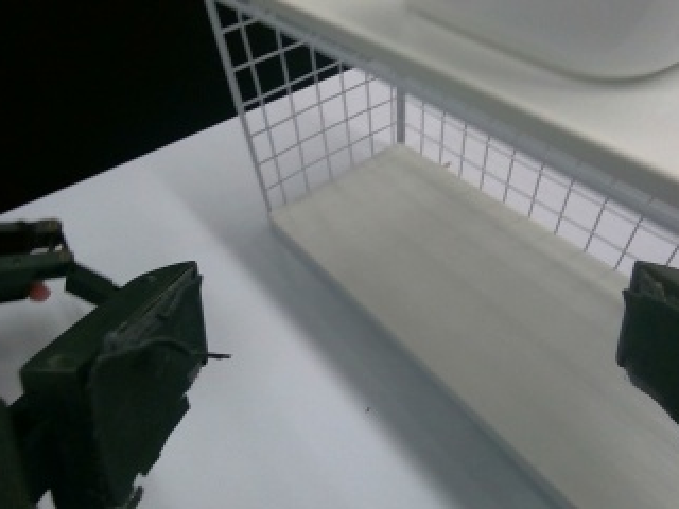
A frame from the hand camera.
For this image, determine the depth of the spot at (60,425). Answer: I'd say 6.2 cm.
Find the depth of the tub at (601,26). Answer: About 12.2 cm.
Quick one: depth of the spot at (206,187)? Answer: Around 46.1 cm.
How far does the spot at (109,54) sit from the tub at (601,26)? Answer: ~84.5 cm
